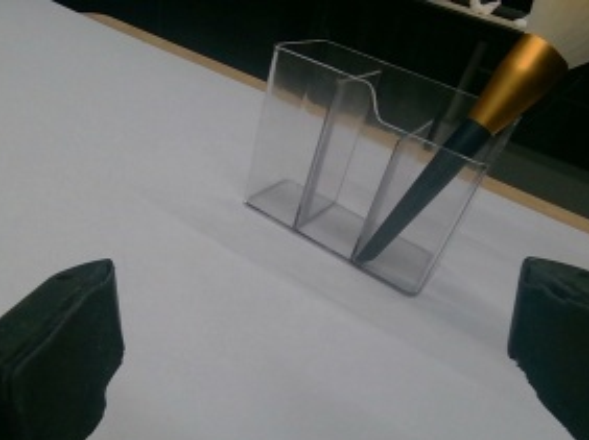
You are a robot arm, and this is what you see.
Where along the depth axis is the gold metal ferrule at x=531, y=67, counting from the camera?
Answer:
22.1cm
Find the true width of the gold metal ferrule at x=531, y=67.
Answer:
2.5cm
